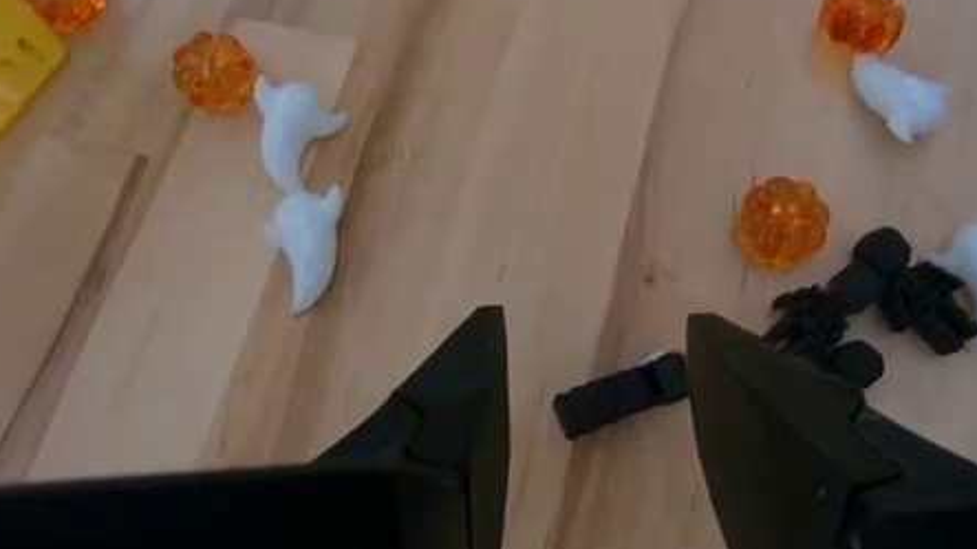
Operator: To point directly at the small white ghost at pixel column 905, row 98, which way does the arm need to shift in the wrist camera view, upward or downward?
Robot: up
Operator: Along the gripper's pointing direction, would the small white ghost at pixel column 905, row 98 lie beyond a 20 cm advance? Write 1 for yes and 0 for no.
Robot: 0
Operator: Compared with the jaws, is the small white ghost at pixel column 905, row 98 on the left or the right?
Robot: right
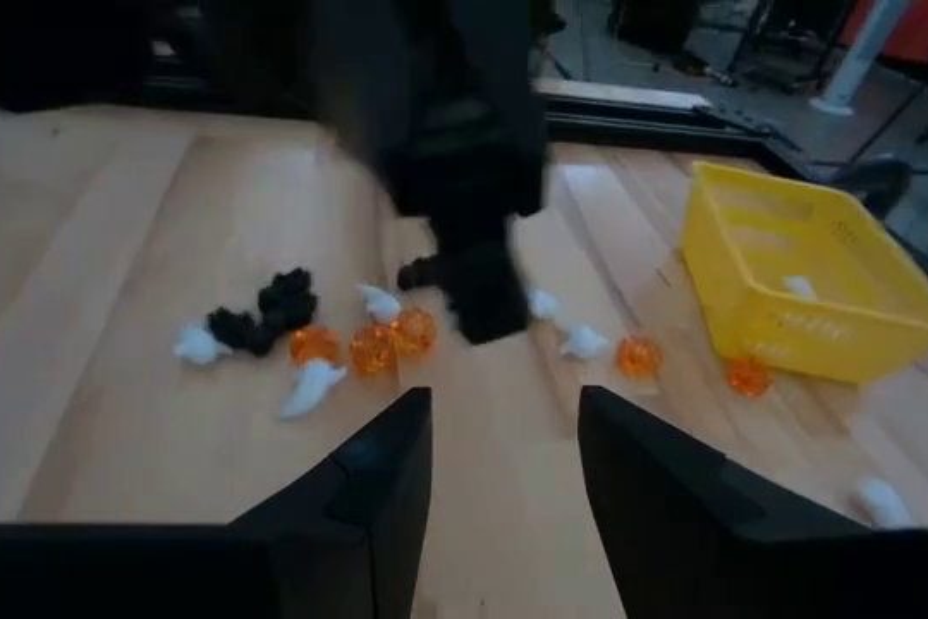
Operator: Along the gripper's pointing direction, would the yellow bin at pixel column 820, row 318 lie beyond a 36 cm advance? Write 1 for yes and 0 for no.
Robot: 0
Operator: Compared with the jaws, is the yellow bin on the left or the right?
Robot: right
